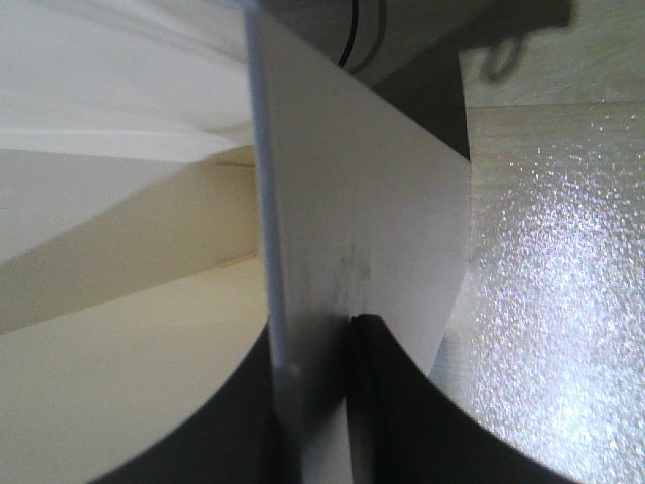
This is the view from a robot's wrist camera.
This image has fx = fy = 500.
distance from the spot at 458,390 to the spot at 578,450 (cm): 12.9
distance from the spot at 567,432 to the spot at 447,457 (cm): 54.6
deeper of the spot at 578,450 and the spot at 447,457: spot at 578,450
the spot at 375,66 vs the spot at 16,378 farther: spot at 375,66
